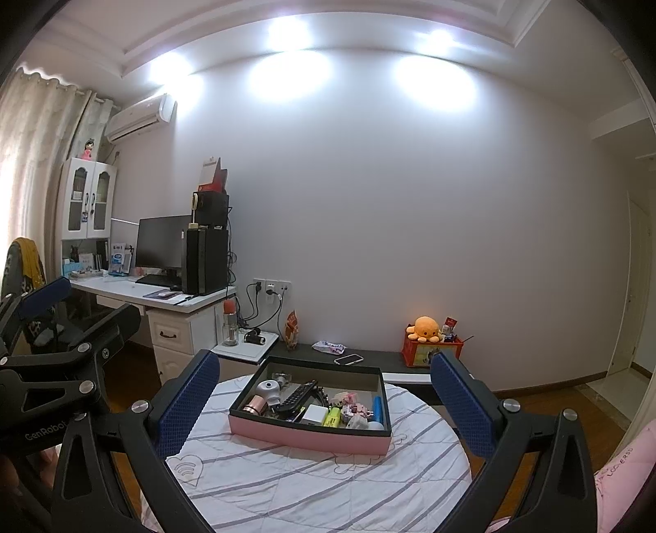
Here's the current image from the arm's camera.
From the lens, the copper cylinder at (255, 407) is about 41.5 centimeters away.
From the lens, the black remote at (296, 396) is about 47.8 centimeters away.
From the lens, the dark low shelf at (390, 361) is about 139.1 centimeters away.
From the lens, the yellow-green marker at (333, 417) is about 43.3 centimeters away.
From the lens, the blue tube at (377, 409) is about 45.2 centimeters away.
